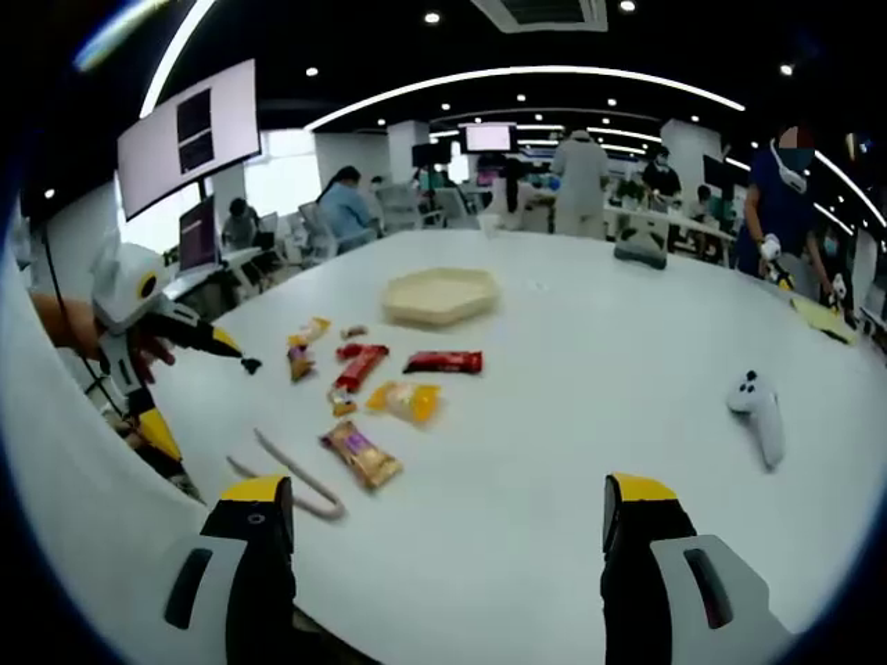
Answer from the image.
To fit around the yellow packet located at (408, 401), the fingers should spread 3.5 centimeters.
